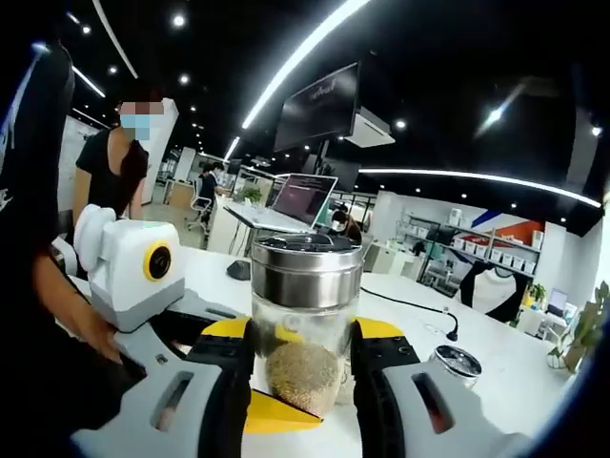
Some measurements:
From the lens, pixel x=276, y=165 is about 576.8 centimetres away.
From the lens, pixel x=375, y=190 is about 621.8 centimetres away.
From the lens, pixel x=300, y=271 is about 7.4 centimetres away.
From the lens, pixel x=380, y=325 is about 8.8 centimetres away.
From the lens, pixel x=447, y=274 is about 343.0 centimetres away.
